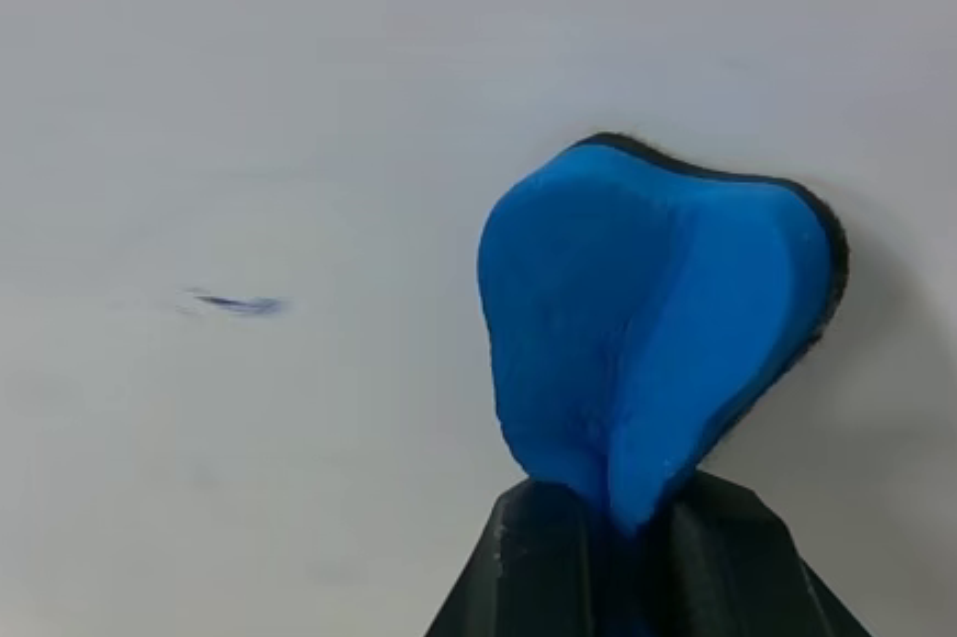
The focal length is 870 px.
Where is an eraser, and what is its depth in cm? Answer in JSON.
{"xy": [657, 323], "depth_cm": 8.6}
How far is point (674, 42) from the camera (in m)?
0.079
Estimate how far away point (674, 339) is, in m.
0.086
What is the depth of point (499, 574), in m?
0.074
